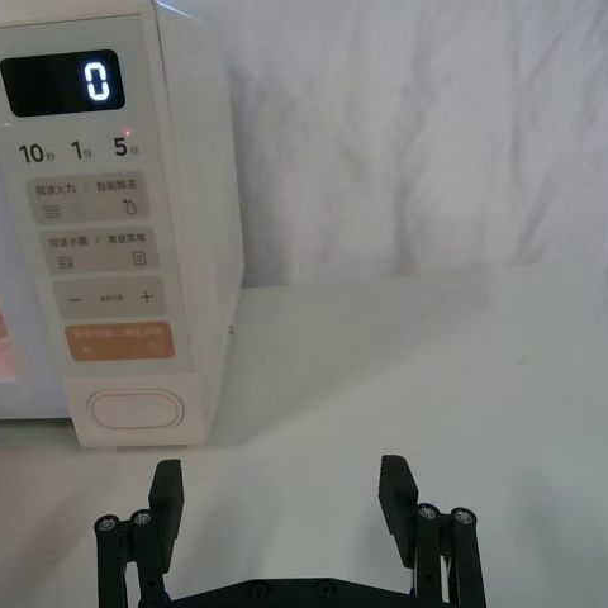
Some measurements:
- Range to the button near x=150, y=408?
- 291 millimeters
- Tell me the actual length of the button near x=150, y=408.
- 56 millimeters
